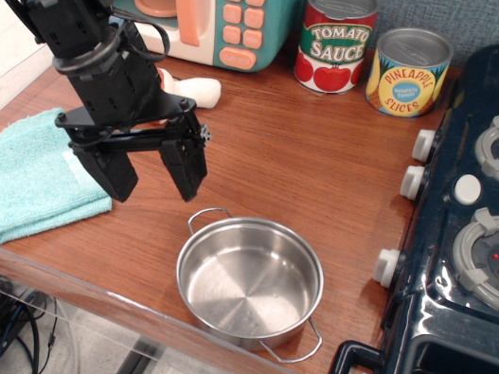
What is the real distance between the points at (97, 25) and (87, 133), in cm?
8.1
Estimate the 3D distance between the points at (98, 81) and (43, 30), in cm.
3.9
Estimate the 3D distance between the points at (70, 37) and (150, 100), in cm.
6.2
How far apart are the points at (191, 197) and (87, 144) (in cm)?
7.5
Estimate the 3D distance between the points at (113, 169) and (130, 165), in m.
0.020
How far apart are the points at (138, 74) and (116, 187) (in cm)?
8.2
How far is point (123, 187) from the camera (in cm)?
39.3
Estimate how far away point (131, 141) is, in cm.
35.7
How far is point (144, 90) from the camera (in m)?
0.347
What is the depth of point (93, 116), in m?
0.343
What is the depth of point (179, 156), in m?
0.337
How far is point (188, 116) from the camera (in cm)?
32.8
